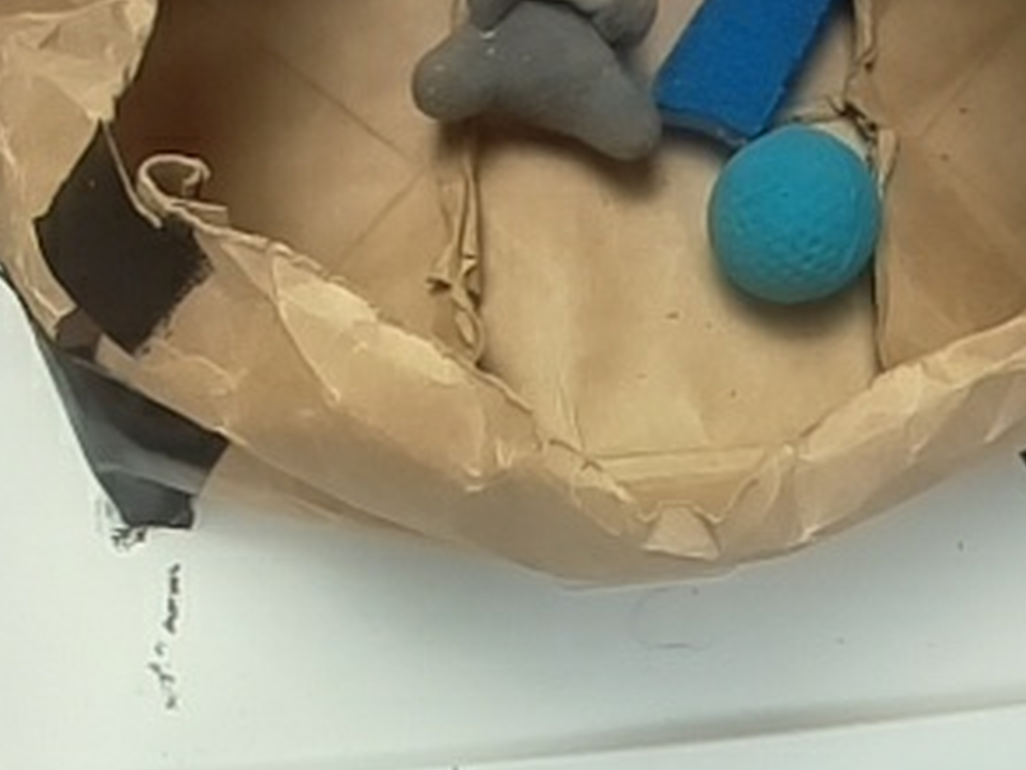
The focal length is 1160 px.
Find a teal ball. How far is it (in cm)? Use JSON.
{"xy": [796, 197], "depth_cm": 26.6}
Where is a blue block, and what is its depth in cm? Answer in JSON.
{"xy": [744, 47], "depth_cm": 28.0}
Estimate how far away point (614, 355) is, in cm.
29.2
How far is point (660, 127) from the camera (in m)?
0.279
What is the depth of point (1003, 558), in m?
0.288
